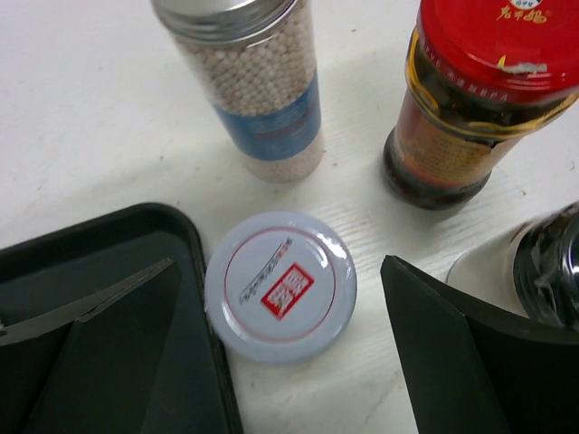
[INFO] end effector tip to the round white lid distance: 1.1 centimeters
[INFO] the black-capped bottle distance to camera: 12.0 centimeters
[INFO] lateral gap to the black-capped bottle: 9.1 centimeters right
